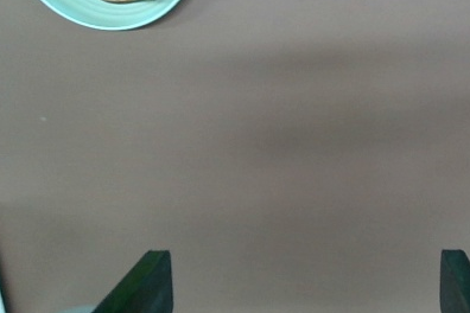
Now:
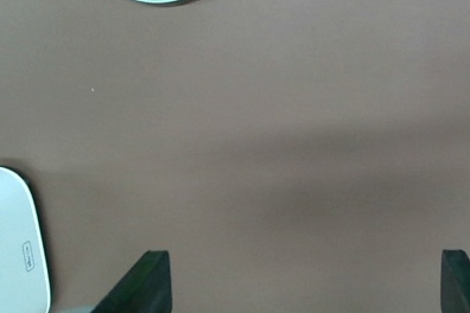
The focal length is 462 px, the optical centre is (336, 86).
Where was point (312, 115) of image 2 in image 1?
[288, 153]
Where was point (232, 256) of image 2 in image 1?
[201, 293]
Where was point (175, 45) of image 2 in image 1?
[134, 74]
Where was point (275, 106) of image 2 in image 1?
[247, 142]
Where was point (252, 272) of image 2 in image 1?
[222, 308]
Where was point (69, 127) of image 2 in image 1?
[19, 158]
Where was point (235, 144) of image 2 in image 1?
[203, 180]
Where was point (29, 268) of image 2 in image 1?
out of view
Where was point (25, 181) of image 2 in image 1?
out of view
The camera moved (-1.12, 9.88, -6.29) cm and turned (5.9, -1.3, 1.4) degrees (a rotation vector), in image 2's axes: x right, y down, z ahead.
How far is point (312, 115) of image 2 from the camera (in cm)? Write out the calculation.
Same point in image 1: (288, 153)
Lens distortion: small
Without the rotation = (288, 153) rotated by (-5.9, 1.3, -1.4) degrees = (300, 203)
Parallax in y = 203 - 115 = 88 px
Pixels from centre = 203 - 86 = 117 px
Depth = (focal length * move down - pixels from centre * move ahead) / parallax = (462 * 9.88 - 117 * (-6.29)) / 88 = (4564.56 - (-735.93)) / 88 = 5300.49 / 88 = 60.2 cm
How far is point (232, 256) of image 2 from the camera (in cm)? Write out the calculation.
Same point in image 1: (201, 293)
Lens distortion: small
Without the rotation = (201, 293) rotated by (-5.9, 1.3, -1.4) degrees = (211, 355)
Parallax in y = 355 - 256 = 99 px
Pixels from centre = 355 - 86 = 269 px
Depth = (focal length * move down - pixels from centre * move ahead) / parallax = (462 * 9.88 - 269 * (-6.29)) / 99 = (4564.56 - (-1692.01)) / 99 = 6256.57 / 99 = 63.2 cm
